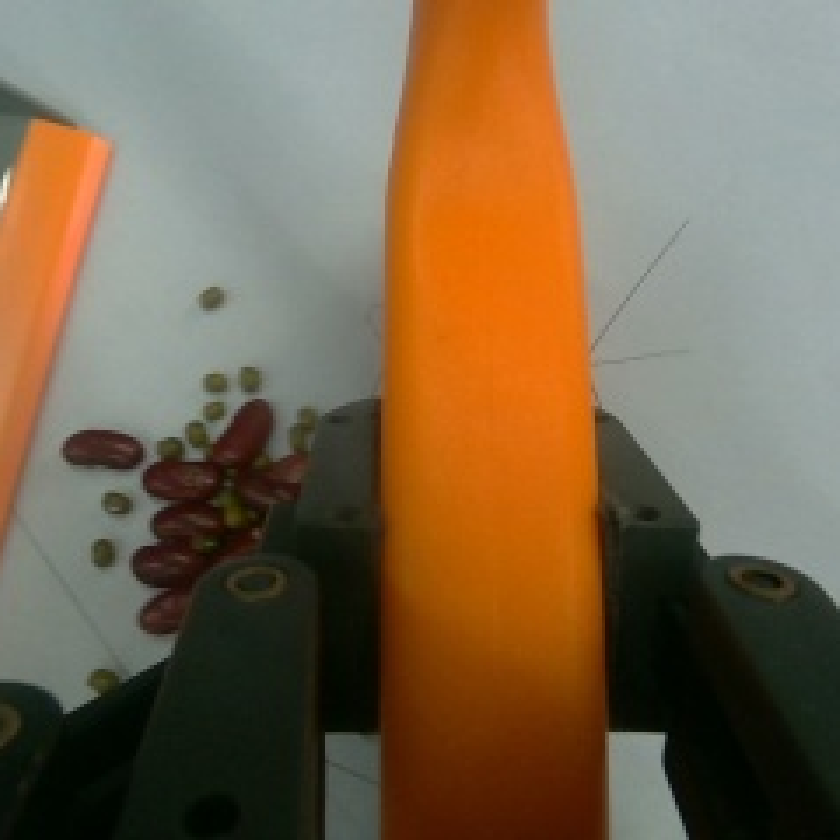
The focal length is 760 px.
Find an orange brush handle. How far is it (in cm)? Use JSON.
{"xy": [491, 607], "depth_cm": 7.5}
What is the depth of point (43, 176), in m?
0.158
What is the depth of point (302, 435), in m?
0.152
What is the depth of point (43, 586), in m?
0.147
